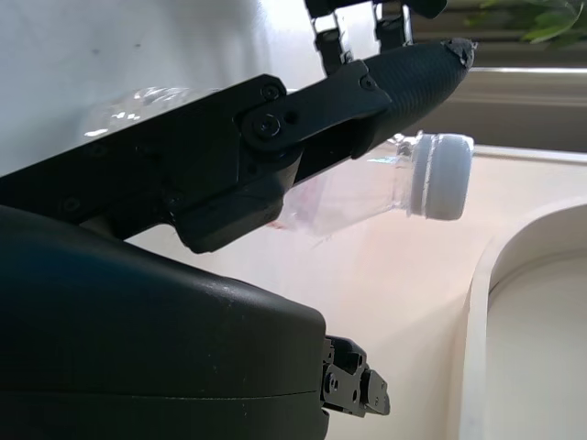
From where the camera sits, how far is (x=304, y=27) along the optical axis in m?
0.367

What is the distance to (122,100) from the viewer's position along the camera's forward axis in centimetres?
18.8

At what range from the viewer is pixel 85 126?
0.177 metres

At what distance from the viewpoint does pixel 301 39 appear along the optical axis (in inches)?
14.42

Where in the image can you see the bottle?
[385,182]

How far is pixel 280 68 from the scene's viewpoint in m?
0.341

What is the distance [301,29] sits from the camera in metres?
0.362

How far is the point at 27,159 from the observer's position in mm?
157

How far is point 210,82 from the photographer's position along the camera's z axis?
0.257 metres
